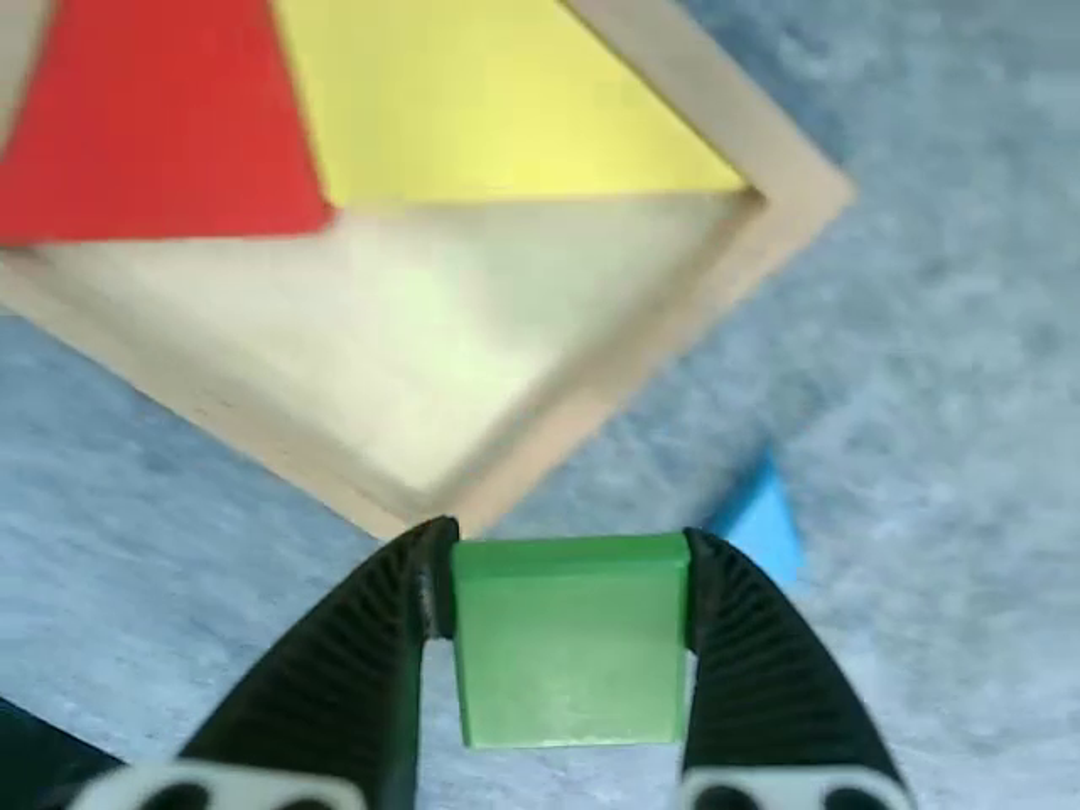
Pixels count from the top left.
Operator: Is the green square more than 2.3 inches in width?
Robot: No.
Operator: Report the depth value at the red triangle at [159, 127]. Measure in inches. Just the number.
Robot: 4.9
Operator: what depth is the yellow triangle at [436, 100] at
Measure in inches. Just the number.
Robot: 4.7
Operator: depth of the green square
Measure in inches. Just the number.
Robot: 4.4
